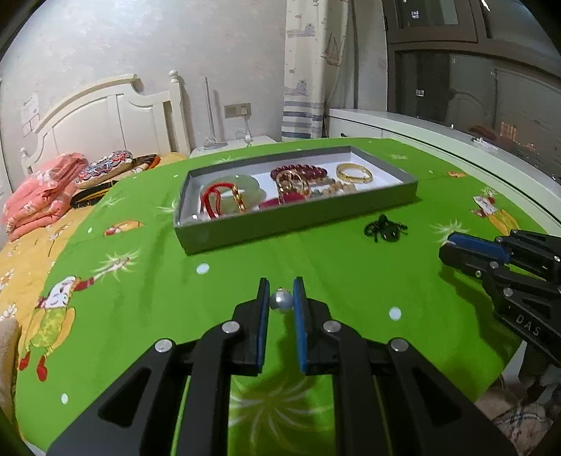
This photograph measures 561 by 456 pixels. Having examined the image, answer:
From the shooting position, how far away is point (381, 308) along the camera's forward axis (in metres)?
0.140

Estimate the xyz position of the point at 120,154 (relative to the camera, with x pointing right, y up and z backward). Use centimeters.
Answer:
(-85.3, 39.8, -90.1)

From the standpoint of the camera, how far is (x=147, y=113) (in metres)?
1.067

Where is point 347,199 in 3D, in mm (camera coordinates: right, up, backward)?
(70, 29, -221)

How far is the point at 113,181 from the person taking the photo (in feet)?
2.644

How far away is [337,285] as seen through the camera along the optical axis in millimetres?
163

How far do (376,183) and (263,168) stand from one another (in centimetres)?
18.0

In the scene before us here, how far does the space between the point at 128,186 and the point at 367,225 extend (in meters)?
0.465

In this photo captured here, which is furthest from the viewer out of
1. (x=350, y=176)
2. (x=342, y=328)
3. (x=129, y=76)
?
(x=129, y=76)

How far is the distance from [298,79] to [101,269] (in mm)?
1213

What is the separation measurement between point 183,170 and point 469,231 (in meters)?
0.512

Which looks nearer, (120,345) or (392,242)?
(120,345)

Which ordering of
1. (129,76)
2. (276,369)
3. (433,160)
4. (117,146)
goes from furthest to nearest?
1. (117,146)
2. (129,76)
3. (433,160)
4. (276,369)

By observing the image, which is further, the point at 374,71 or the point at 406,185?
the point at 374,71

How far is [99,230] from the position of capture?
0.821 feet

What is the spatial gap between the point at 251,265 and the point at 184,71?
1.439 m

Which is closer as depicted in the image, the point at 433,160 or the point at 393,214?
the point at 393,214

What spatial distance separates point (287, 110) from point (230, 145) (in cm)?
40.1

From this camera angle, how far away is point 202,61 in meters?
1.026

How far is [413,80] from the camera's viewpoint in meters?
0.857

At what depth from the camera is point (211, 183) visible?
11.42 inches

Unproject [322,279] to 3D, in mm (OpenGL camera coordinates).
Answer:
(33, -41, -169)

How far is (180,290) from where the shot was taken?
0.166 meters
